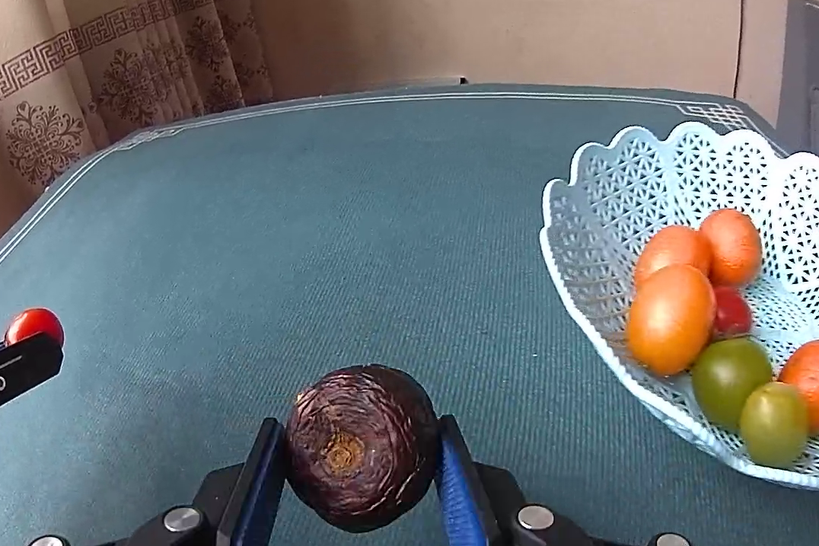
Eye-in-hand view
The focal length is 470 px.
To grasp the dark fruit at (x=361, y=431), the gripper must open about 3.7 centimeters.
Along the camera's viewing axis, the dark fruit at (x=361, y=431) is 10.7 centimeters out.
The range from the camera to the red cherry tomato at (x=35, y=320) is 16.5 centimeters.
